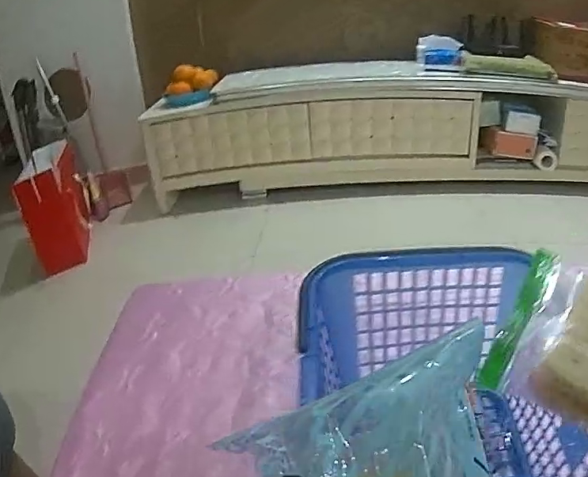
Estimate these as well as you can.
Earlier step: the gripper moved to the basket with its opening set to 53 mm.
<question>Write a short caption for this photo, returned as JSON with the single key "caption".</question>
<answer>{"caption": "Plastic packets and a basket on a pink covering in front of a low cabinet"}</answer>
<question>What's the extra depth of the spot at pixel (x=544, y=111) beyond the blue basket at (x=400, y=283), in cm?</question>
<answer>112 centimeters</answer>
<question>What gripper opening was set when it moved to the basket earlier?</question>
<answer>The gripper opening was set to 53 mm.</answer>
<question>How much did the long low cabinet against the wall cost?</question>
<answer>Can't tell from the photo</answer>
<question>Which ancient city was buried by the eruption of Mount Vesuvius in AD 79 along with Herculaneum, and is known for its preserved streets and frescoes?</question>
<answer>Pompeii</answer>
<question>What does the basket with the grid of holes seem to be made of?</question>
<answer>Plastic</answer>
